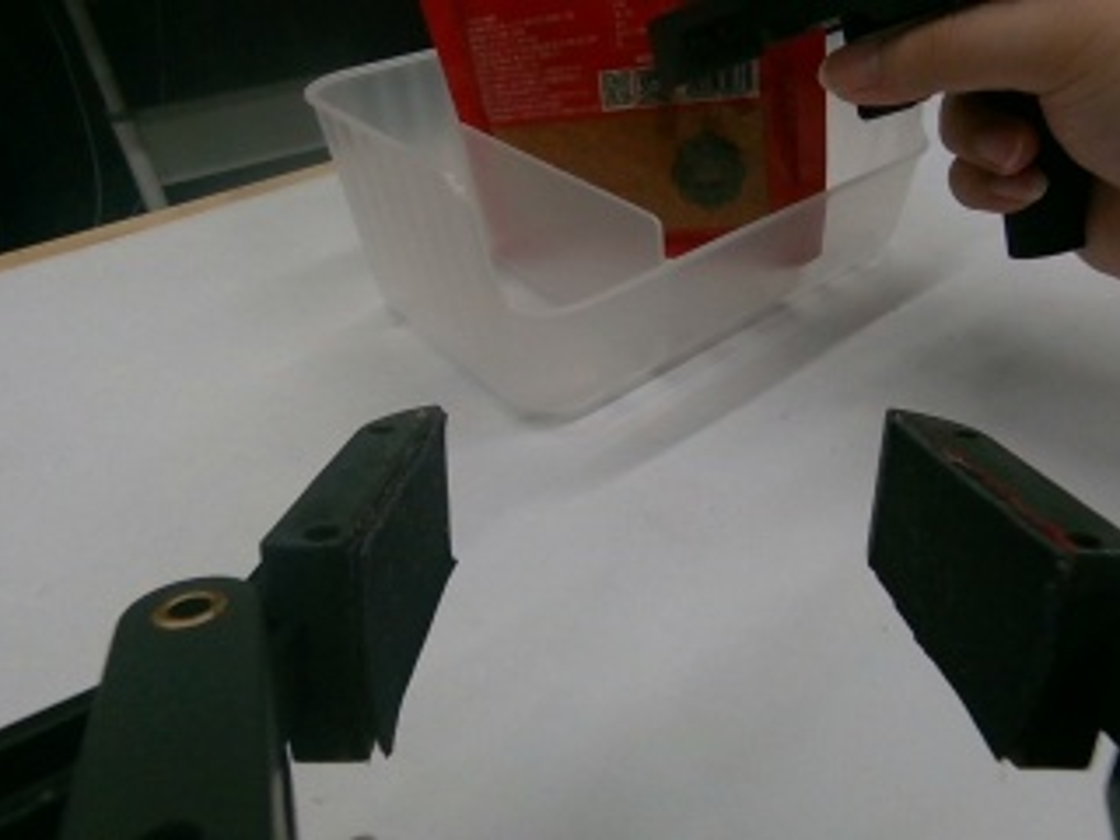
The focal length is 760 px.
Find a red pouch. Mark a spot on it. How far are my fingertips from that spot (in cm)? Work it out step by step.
Where the fingertips would meet: at (657, 464), depth ≈ 11.2 cm
Red pouch: at (708, 155), depth ≈ 29.3 cm
Ahead = object depth - fingertip depth = 29.3 - 11.2 = 18.1 cm
Right of the fingertips ≈ 3.7 cm
Down from the fingertips ≈ -10.8 cm
Straight-line distance = √(ahead² + right² + down²) = √(18.1² + 3.7² + (-10.8)²) = 21.4 cm
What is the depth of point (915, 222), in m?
0.38
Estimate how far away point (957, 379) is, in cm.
28.3
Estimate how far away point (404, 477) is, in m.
0.09
